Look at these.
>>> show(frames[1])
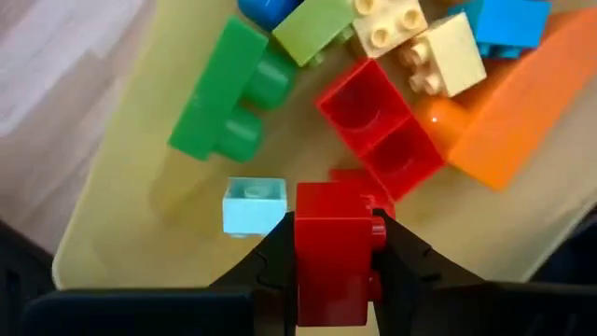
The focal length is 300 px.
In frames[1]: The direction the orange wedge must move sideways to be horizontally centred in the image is left.
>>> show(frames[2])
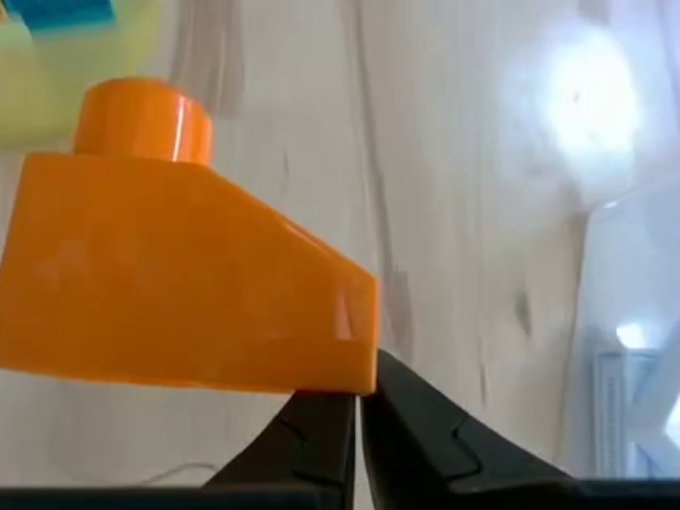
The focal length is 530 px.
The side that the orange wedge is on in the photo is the left.
